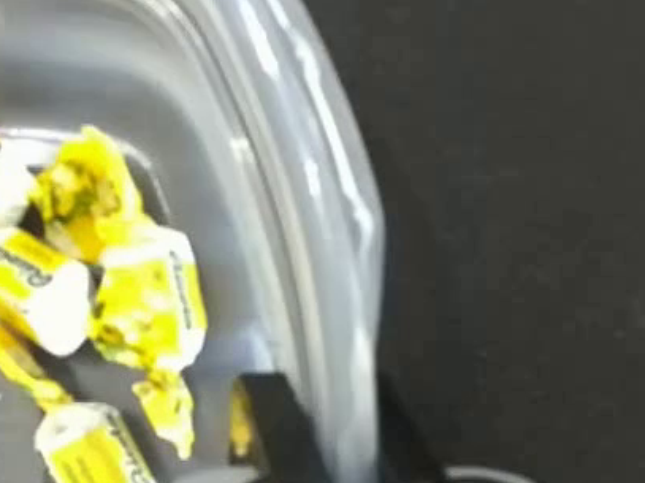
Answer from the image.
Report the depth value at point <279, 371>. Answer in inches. 7.3 in
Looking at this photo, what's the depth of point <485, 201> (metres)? 0.216 m
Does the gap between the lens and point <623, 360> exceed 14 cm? Yep
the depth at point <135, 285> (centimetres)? 19.7 cm
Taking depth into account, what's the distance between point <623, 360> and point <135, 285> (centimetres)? 8.5 cm
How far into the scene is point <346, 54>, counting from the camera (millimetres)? 219 mm
